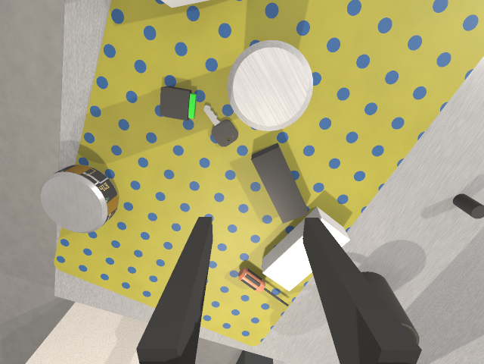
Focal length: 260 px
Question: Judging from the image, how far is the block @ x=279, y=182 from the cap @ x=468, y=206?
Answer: 8.5 inches

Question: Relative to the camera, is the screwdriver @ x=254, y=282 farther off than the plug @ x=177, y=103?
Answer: yes

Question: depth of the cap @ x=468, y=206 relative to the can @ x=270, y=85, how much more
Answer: 5.5 inches

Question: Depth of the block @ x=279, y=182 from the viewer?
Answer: 11.9 inches

